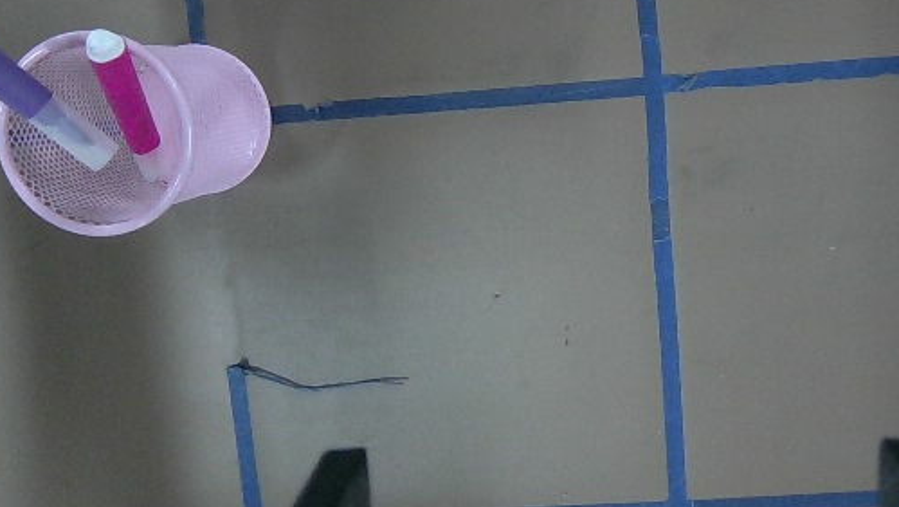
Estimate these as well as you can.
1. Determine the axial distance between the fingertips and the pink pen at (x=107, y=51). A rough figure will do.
20 centimeters
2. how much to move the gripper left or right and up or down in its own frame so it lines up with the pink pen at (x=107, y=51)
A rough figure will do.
left: 20 centimeters / up: 8 centimeters
